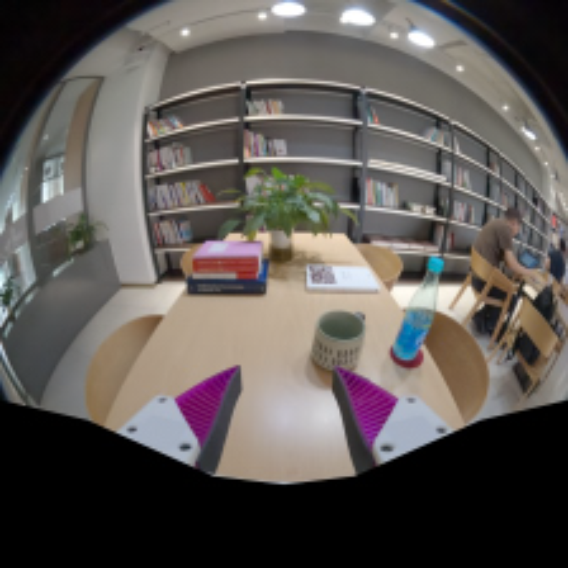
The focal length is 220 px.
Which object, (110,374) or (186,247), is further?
(186,247)

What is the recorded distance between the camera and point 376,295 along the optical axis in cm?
66.2

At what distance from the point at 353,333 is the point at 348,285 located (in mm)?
274

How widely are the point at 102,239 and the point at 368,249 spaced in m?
2.752

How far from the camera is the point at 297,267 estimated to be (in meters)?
0.843

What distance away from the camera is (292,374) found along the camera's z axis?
406mm

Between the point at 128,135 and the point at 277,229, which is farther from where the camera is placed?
the point at 128,135

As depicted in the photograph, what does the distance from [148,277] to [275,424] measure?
2427 mm

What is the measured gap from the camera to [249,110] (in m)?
1.558

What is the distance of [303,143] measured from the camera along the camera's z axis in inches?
72.89

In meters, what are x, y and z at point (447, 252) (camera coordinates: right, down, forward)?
(1.918, -0.365, 2.073)

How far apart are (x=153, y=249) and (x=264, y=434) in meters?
2.396

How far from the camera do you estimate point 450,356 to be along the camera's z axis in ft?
1.694

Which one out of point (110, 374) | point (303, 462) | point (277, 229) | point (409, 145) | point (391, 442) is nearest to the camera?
point (391, 442)

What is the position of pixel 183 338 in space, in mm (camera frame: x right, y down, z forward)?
(-245, 134, 486)

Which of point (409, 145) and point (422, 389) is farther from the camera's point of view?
point (409, 145)

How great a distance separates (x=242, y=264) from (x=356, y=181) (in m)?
1.818

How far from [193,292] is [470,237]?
328.0 cm

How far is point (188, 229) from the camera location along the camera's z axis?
2.199m

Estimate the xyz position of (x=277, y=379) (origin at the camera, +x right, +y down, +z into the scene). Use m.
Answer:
(-0.014, 0.183, 0.395)

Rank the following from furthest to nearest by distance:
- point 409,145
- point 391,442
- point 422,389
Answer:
1. point 409,145
2. point 422,389
3. point 391,442

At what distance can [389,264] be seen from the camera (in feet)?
3.400

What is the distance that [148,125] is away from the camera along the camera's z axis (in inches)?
57.81
